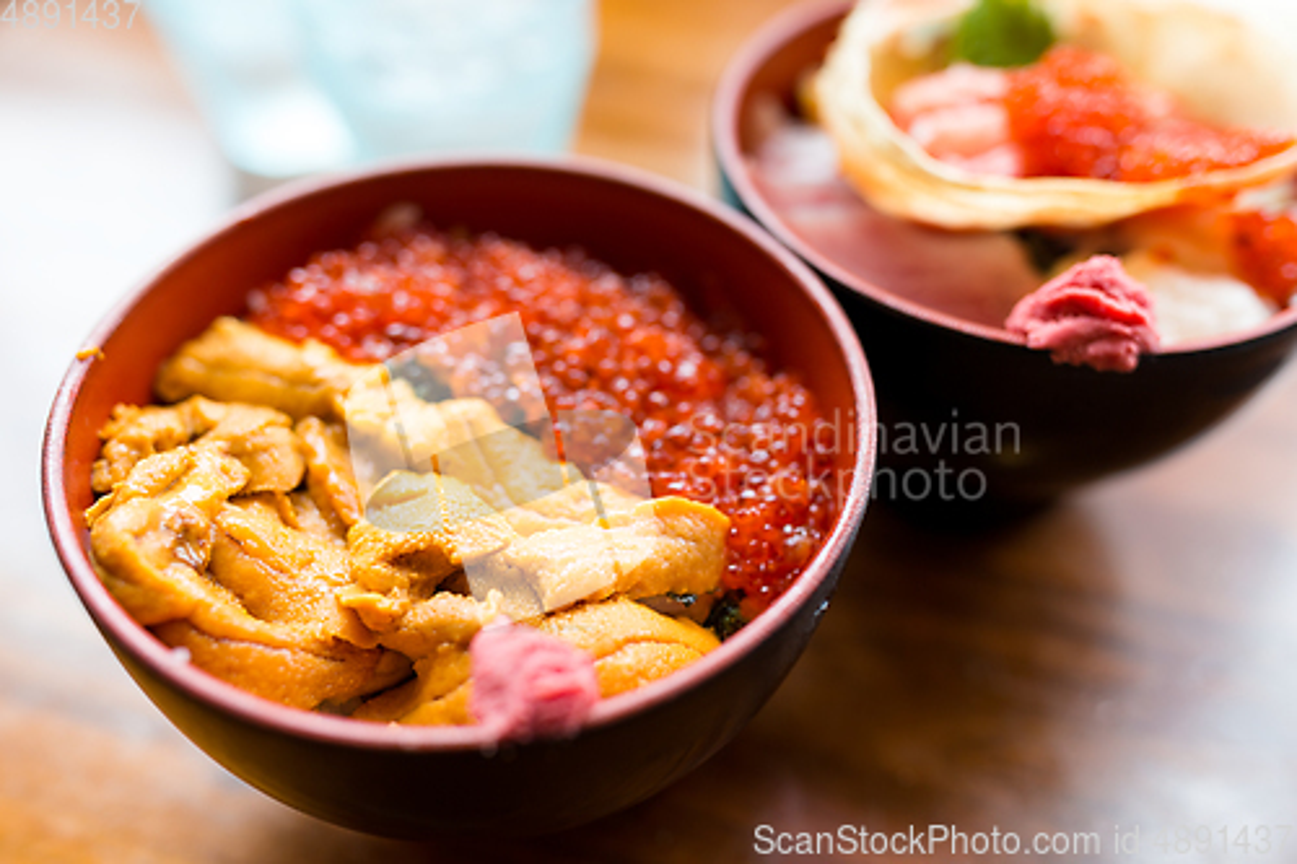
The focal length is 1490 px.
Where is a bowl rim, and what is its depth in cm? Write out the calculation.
Pixel: (392, 732)
Opposite edges: (58, 553), (867, 398)
Span in the image = sqrt((867 - 58)**2 + (553 - 398)**2) = 824 px
True span ~ 13.5 cm
Depth = focal length * true span / span in the image = 1490 * 13.5 / 824 = 24.4 cm
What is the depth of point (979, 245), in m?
0.342
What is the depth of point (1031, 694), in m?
0.335
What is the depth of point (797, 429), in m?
0.307
